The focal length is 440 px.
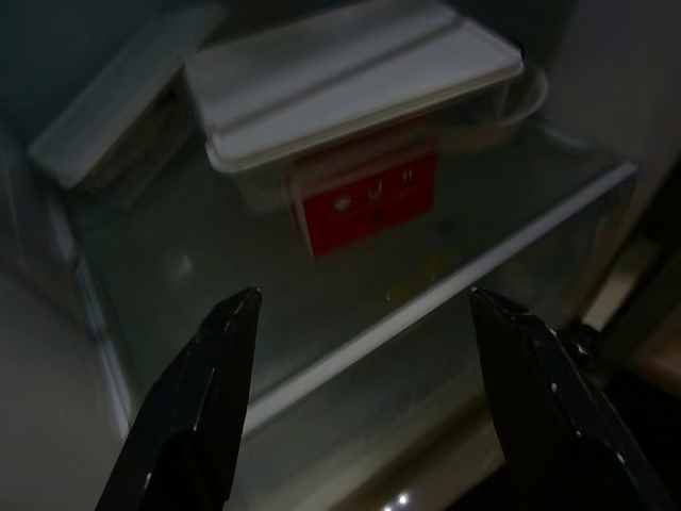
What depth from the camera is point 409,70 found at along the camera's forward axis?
28.0 cm

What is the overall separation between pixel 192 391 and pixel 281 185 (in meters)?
0.205

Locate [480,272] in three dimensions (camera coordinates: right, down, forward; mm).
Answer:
(102, 13, 322)

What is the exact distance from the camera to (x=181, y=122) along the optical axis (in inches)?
14.87

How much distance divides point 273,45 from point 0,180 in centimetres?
22.6

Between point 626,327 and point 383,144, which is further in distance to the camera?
point 626,327

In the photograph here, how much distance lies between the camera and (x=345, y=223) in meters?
0.323

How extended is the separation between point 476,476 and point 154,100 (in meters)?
0.519

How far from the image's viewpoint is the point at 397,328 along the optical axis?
0.961 ft

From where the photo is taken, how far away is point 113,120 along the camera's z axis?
34.0 cm

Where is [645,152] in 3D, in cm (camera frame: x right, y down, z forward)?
(26.5, -8.9, 37.5)

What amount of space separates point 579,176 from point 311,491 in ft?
1.318

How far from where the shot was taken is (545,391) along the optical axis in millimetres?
72

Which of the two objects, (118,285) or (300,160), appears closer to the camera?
(300,160)

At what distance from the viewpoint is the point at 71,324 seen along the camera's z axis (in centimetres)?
28.6

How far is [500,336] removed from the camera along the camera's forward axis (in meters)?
0.090

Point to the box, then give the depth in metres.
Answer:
(351, 89), 0.269 metres

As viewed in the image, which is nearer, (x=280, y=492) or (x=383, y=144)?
(x=383, y=144)
